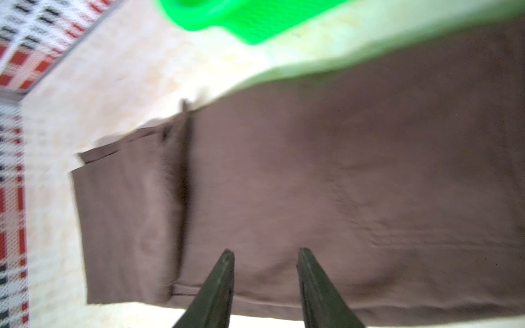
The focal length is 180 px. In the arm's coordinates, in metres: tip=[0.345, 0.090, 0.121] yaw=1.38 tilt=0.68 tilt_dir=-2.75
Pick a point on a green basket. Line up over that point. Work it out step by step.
Green basket: pixel (227, 14)
Going straight down, the gripper lands at: (303, 225)
Error right in the image ≈ -0.039 m
Error up in the image ≈ 0.160 m
Image right, in the arm's axes = (cos(yaw), sin(yaw)) = (cos(1.38), sin(1.38)) = (0.190, 0.982)
Image up, in the arm's axes = (-sin(yaw), cos(yaw)) = (-0.982, 0.190)
Move = error right * image right + error up * image up = -0.039 * (0.190, 0.982) + 0.160 * (-0.982, 0.190) = (-0.165, -0.008) m
Goal = tip + move = (0.345, 0.090) + (-0.165, -0.008) = (0.180, 0.082) m
Length of the move = sqrt((-0.165)^2 + (-0.008)^2) = 0.165 m
Already lined up (within 0.02 m)? 0.165 >= 0.02, so no
